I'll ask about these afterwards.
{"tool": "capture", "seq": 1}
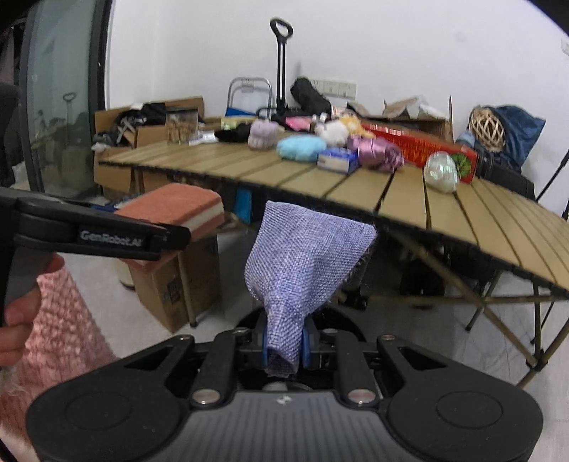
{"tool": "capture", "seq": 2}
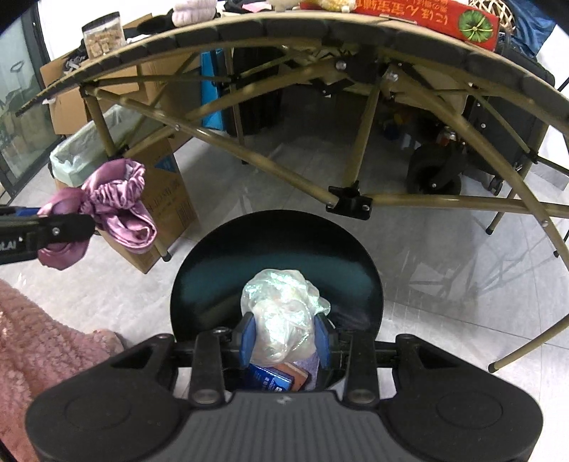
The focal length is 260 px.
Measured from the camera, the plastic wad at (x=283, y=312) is 5.2 inches away.
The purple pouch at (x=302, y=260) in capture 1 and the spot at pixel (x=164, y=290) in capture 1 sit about 23.5 inches from each other.
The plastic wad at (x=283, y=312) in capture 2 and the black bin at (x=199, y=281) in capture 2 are 7.8 inches apart.
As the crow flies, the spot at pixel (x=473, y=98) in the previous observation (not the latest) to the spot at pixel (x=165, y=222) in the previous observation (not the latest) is 54.8 inches.
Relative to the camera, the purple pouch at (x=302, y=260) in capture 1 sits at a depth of 5.3 inches.
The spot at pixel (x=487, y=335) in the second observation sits 18.2 inches from the camera.
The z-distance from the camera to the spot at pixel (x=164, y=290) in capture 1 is 24.8 inches.
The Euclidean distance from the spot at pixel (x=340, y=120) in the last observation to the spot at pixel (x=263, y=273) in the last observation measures 43.0 inches.
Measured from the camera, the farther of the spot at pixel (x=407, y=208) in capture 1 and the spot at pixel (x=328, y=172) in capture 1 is the spot at pixel (x=328, y=172) in capture 1.
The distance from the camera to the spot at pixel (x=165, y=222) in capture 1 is 7.2 inches.
